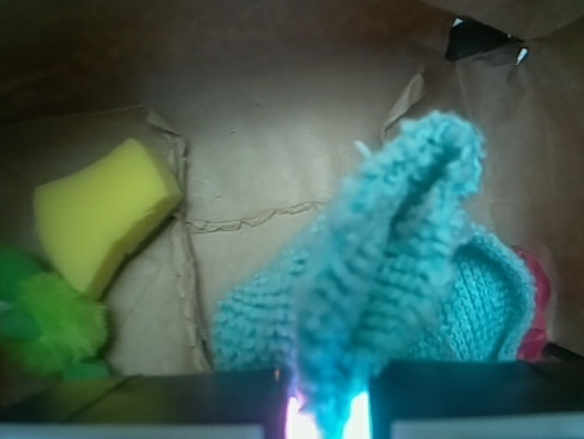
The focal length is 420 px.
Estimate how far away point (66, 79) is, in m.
0.18
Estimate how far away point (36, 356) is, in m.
0.15
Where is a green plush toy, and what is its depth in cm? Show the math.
Position in the image: (36, 318)
Edge pixels: (6, 352), (59, 275)
Size in pixels = √((59 - 6)² + (352 - 275)²) = 93 px
Physical size ≈ 3.3 cm
Distance = focal length × physical size / size in pixels = 420 × 3.3 / 93 = 14.9 cm
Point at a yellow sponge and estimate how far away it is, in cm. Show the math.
Position in the image: (98, 212)
Edge pixels: (52, 262), (147, 148)
Size in pixels = √((147 - 52)² + (262 - 148)²) = 148 px
Physical size ≈ 5.8 cm
Distance = focal length × physical size / size in pixels = 420 × 5.8 / 148 = 16.5 cm
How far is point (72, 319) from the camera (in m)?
0.16
